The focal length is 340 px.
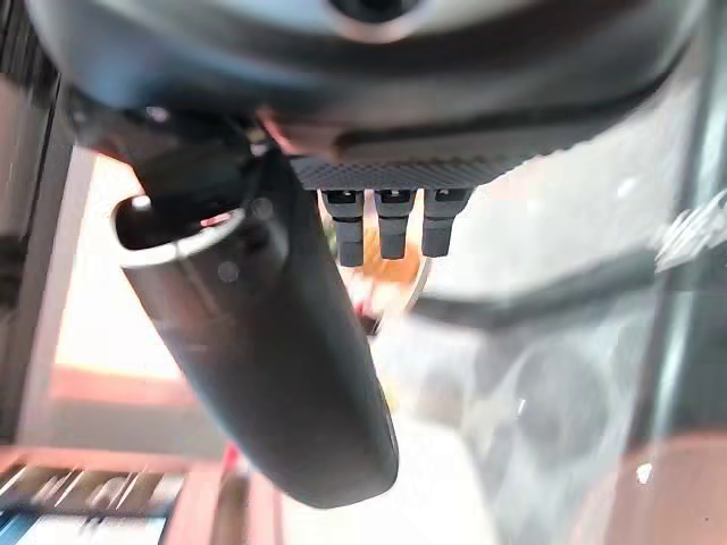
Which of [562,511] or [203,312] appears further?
[562,511]

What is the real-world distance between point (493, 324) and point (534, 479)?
139mm

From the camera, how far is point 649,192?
22.1 centimetres

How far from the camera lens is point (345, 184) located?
0.081 meters

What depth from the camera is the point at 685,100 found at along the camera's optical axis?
0.688 ft

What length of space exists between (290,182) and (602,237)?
0.881 ft

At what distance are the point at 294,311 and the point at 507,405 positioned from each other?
0.997 ft

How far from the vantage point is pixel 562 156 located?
29.9 cm

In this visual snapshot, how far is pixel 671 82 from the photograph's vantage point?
8.64 inches

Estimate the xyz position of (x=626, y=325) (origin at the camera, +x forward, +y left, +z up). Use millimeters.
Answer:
(221, -171, -28)

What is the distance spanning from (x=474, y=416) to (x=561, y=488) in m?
0.109

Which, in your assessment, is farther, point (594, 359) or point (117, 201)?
point (594, 359)

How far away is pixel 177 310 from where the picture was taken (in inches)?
2.11

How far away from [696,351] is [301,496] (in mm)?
217

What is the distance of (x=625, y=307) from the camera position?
0.224 m

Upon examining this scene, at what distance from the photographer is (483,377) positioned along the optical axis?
1.138 feet

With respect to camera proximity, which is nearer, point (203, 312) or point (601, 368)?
point (203, 312)

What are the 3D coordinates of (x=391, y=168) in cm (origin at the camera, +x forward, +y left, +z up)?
(7.3, -0.6, 2.4)

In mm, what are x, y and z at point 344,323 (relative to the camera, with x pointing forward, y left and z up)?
(73, 4, -9)

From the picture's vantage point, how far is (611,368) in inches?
8.85

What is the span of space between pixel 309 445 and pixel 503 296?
304mm
